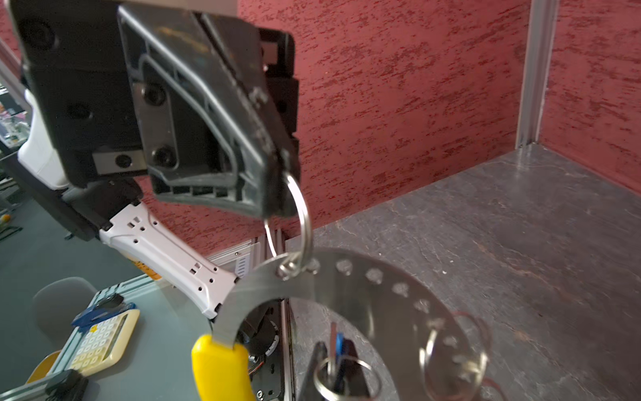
(1) Which is the more distant of point (305, 365) and point (243, 58)?
[a] point (243, 58)
[b] point (305, 365)
Solution: b
(2) When you look at this photo, can you tell me which of the two, point (65, 134) or point (578, 200), is positioned farther away from the camera that took it?
[a] point (578, 200)
[b] point (65, 134)
Solution: a
(3) Judge whether point (244, 5) lies more than 310 mm away from the camera.
[a] Yes
[b] No
Solution: a
